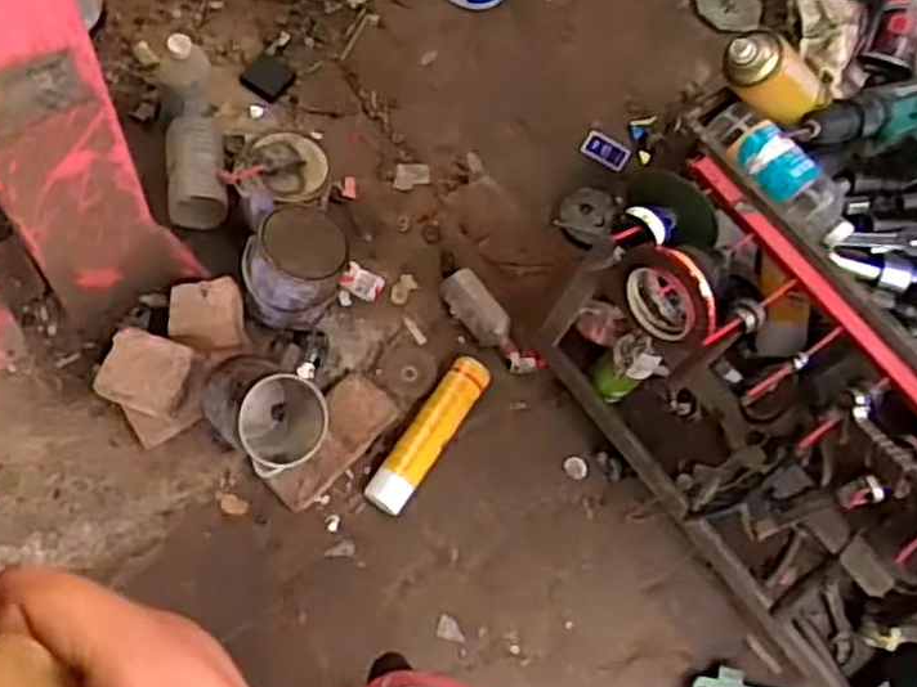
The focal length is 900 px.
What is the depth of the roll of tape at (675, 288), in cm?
90.6
